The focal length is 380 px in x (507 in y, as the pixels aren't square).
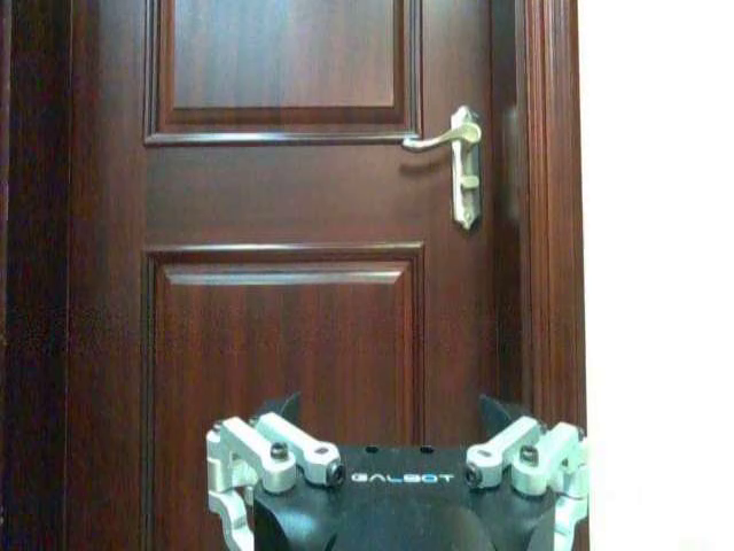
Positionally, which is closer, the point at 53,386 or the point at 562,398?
the point at 562,398

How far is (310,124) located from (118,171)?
0.314 m

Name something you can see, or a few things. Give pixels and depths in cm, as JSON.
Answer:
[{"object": "door", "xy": [298, 230], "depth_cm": 60.3}]

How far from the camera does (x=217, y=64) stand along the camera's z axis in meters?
0.611

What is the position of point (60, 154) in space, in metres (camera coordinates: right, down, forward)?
(-0.476, -0.143, 0.567)

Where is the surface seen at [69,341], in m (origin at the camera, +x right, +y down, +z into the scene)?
(-0.478, 0.073, 0.586)

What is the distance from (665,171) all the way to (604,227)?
0.105m

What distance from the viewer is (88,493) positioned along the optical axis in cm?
58.6

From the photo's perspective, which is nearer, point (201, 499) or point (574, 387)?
point (574, 387)

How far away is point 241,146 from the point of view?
60.7 cm

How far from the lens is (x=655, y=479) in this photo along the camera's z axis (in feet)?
1.628

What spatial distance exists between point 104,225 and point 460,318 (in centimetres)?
58.2

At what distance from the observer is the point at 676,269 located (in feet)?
1.669

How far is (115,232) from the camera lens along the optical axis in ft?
1.956

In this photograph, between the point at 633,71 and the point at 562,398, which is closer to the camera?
the point at 562,398

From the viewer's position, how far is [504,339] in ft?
1.854

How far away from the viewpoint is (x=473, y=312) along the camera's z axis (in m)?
0.603

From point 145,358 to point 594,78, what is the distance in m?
0.742
